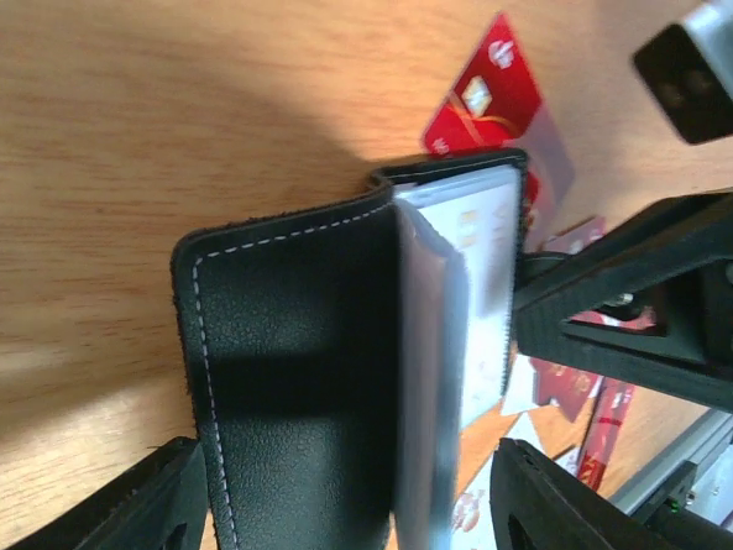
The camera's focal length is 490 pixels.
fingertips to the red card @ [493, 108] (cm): 12.7
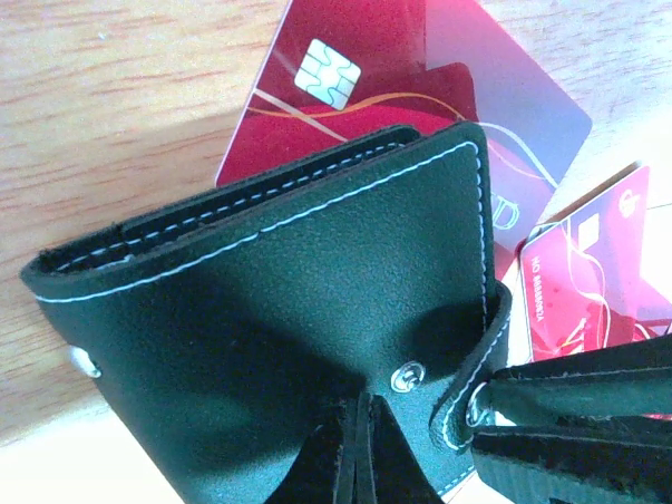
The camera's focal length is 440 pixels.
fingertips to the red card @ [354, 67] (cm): 7.1
